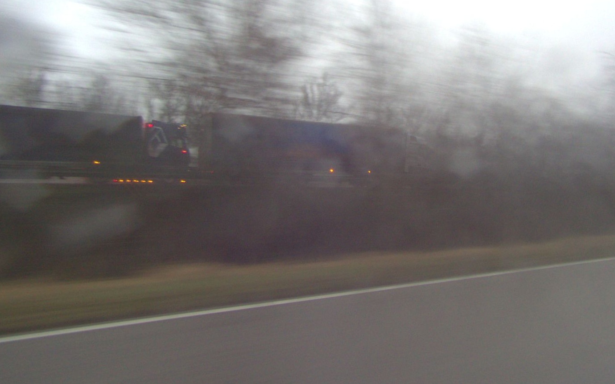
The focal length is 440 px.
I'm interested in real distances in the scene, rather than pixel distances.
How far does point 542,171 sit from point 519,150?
1.06m

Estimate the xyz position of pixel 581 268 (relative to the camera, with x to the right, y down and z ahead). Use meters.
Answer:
(4.90, 1.32, 7.63)

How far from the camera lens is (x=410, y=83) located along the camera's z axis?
41.2 ft

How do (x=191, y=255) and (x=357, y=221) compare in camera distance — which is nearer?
(x=191, y=255)

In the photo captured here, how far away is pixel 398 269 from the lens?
7409 mm

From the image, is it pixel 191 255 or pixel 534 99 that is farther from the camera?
pixel 534 99

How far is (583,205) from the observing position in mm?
17088

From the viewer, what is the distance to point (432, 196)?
13067mm

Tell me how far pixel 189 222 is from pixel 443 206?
23.2 feet

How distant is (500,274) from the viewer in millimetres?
7378

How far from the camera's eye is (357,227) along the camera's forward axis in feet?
37.8

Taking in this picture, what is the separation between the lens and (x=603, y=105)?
740 inches

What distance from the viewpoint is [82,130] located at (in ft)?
31.6

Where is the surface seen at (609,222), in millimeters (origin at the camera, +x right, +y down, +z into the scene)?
(11955, 1147, 16775)

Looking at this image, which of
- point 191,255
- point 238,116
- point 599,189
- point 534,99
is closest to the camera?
point 191,255

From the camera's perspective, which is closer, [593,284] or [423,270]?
[593,284]

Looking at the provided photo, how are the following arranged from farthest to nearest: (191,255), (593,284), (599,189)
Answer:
(599,189) > (191,255) > (593,284)

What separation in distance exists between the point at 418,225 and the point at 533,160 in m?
6.28

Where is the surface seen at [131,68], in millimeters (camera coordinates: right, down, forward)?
(-4927, -3335, 12531)

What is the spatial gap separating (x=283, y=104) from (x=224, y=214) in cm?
296

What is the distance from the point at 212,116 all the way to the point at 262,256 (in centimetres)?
369

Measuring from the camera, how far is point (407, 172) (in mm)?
12361

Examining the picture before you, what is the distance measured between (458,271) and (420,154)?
19.2ft
